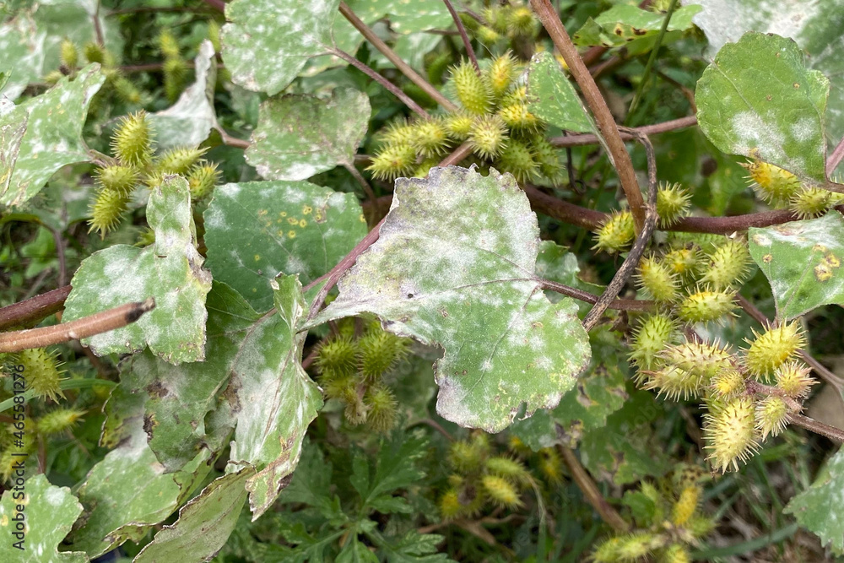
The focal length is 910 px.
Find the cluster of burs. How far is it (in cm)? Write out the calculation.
Pixel: (696, 360)
Opposite edges: (661, 186), (760, 441)
Span in pixels = √((760 − 661)² + (441 − 186)²) = 274 px
Actual span ≈ 8.4 cm
Depth = focal length × actual span ÷ span in pixels = 910 × 8.4 ÷ 274 = 27.9 cm
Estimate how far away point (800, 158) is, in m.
0.275
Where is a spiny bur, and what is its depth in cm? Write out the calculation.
Pixel: (730, 432)
Opposite edges: (725, 471), (734, 397)
Span in pixels = √((734 − 725)² + (471 − 397)²) = 75 px
Actual span ≈ 2.1 cm
Depth = focal length × actual span ÷ span in pixels = 910 × 2.1 ÷ 75 = 25.5 cm
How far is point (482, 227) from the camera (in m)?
0.286
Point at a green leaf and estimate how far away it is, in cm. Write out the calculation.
Pixel: (470, 295)
Opposite edges: (399, 179), (538, 407)
Span in pixels = √((538 − 399)² + (407 − 179)²) = 267 px
Actual span ≈ 8.1 cm
Depth = focal length × actual span ÷ span in pixels = 910 × 8.1 ÷ 267 = 27.6 cm
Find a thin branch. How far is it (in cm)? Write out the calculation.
Pixel: (637, 245)
Opposite edges: (590, 329), (652, 145)
Span in pixels = √((652 − 590)² + (329 − 145)²) = 194 px
Actual span ≈ 6.3 cm
Depth = focal length × actual span ÷ span in pixels = 910 × 6.3 ÷ 194 = 29.6 cm
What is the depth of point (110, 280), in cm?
30.0
